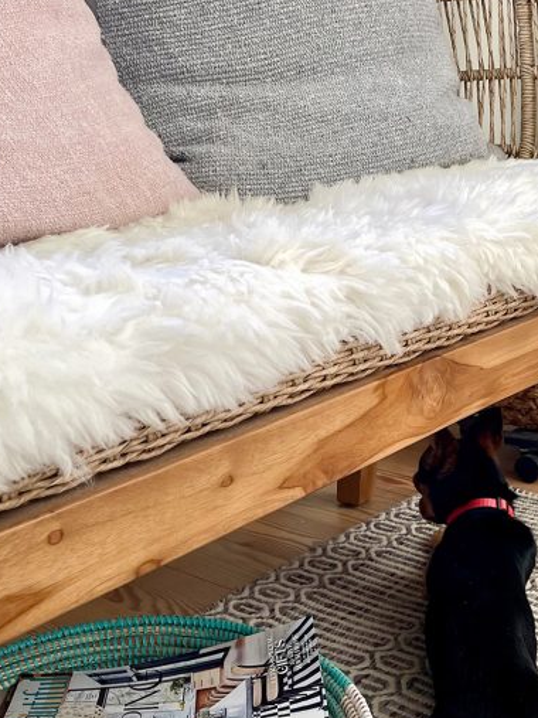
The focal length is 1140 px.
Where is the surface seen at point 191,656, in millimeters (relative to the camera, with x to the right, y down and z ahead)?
(-69, 267, 1019)

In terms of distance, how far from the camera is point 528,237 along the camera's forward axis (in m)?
0.93

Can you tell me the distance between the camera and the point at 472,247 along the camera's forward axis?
880 mm

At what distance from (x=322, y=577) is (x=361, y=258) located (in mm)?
716

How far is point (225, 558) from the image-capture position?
1523 millimetres

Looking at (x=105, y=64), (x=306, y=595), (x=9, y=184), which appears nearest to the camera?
(x=9, y=184)

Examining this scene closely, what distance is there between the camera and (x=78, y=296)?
693mm

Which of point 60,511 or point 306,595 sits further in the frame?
point 306,595

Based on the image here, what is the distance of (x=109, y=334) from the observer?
64cm

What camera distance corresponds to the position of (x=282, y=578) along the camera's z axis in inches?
56.5

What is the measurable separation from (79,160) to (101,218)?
0.18ft

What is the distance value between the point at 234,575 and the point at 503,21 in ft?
2.86

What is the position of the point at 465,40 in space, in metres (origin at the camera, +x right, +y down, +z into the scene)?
(0.29, -0.47, 1.68)

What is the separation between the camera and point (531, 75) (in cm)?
162

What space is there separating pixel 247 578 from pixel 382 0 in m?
0.73

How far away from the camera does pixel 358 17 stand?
4.36ft

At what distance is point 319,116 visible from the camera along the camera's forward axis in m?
1.27

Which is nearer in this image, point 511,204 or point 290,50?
point 511,204

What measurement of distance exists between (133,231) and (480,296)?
0.32 m

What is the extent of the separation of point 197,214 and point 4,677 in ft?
1.50

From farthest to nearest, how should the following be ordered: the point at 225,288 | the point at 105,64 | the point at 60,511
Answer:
the point at 105,64 > the point at 225,288 > the point at 60,511

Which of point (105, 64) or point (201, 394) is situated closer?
point (201, 394)

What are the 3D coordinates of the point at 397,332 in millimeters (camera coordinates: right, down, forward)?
(90, -19, 790)
